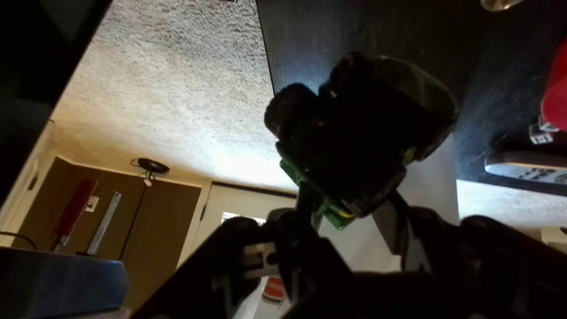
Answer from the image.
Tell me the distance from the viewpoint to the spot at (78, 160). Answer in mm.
3200 millimeters
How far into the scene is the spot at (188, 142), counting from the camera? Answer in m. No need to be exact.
2.19 meters
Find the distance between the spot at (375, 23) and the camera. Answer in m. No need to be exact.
0.26 meters
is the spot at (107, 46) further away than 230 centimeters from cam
No
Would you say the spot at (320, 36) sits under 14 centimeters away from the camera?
No
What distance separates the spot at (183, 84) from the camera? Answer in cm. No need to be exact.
147 centimeters
